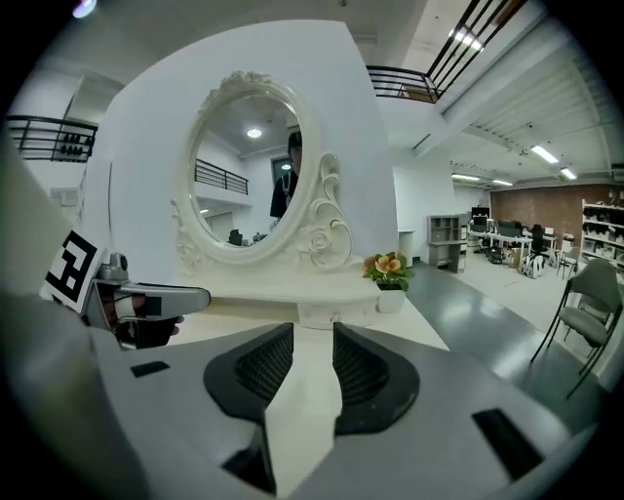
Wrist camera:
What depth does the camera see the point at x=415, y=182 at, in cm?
Approximately 281.1cm.
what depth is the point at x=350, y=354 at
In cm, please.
Approximately 7.4cm.
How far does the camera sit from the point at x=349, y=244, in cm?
Approximately 37.3cm.
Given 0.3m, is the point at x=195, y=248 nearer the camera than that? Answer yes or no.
No.
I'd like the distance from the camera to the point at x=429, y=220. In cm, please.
Approximately 290.7cm.
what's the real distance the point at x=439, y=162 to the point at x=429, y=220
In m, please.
Approximately 1.445m.
